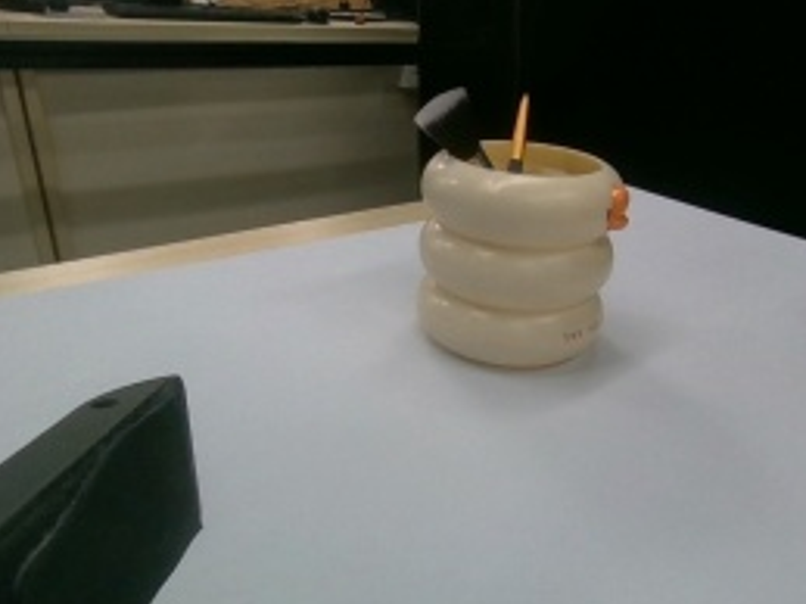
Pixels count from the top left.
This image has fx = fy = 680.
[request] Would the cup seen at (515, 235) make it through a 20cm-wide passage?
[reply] yes
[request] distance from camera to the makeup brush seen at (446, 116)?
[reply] roughly 32.0cm
